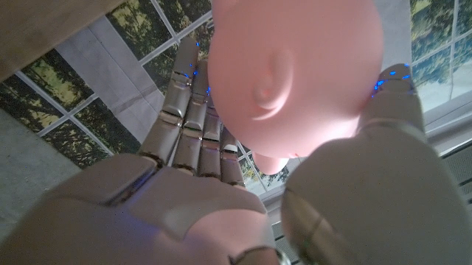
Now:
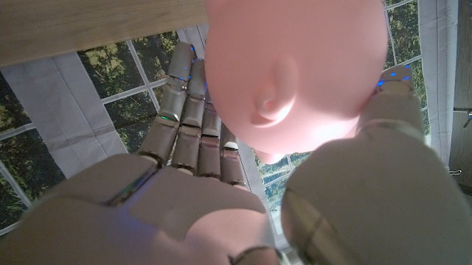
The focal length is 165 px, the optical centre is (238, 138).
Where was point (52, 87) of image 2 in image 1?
[98, 57]
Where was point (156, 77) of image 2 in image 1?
[181, 26]
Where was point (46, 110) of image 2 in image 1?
[101, 80]
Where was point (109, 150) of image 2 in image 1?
[157, 107]
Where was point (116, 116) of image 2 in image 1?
[155, 75]
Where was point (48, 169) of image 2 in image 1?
[118, 129]
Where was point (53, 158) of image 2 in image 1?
[119, 120]
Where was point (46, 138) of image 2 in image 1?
[108, 105]
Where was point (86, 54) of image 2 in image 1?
[113, 15]
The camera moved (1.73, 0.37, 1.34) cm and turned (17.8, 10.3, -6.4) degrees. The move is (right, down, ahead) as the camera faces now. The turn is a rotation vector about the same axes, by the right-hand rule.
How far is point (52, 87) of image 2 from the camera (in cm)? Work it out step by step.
In image 1: (98, 57)
Lens distortion: small, but non-square pixels can throw off triangulation
Depth ~ 38.2 cm
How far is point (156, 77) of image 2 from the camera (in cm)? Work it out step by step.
In image 1: (181, 26)
Lens distortion: small, but non-square pixels can throw off triangulation
Depth ~ 43.1 cm
